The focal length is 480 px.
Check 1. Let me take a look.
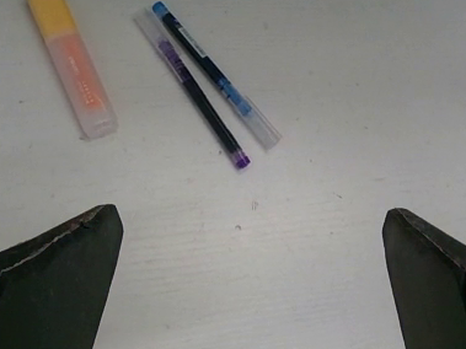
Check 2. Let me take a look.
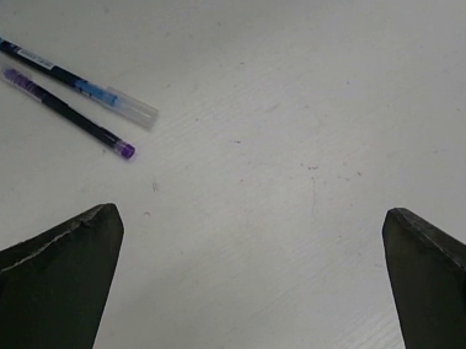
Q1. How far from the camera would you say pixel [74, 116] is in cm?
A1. 34.8 centimeters

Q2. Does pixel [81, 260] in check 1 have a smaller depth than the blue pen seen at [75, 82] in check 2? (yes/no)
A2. yes

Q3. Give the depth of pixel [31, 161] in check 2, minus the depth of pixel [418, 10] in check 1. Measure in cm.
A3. -8.3 centimeters

